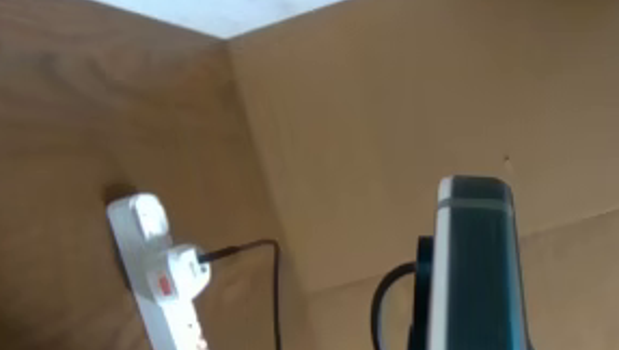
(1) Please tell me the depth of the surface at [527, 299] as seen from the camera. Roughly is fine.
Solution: 39 inches
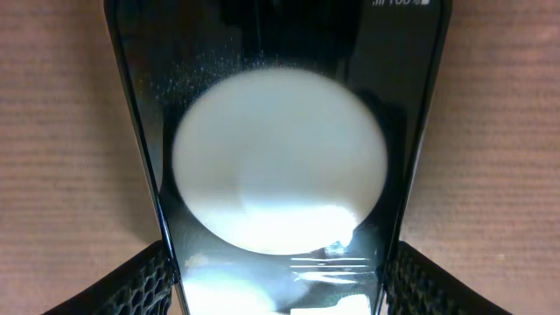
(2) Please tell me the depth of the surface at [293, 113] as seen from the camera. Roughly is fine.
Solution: 3 inches
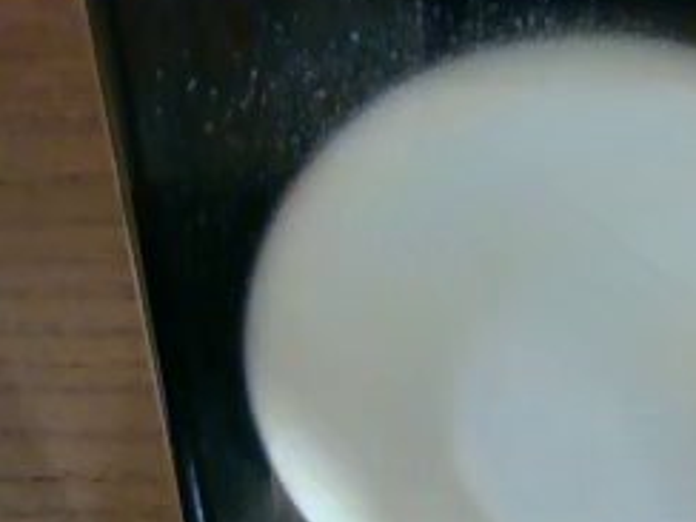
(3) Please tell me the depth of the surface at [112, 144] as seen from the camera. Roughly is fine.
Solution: 3 inches
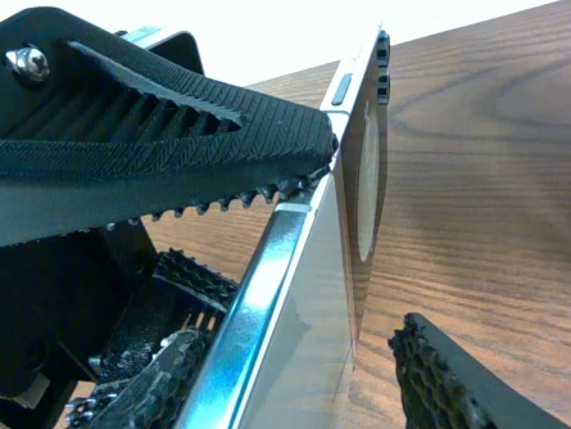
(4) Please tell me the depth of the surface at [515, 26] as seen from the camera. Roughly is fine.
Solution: 14 inches
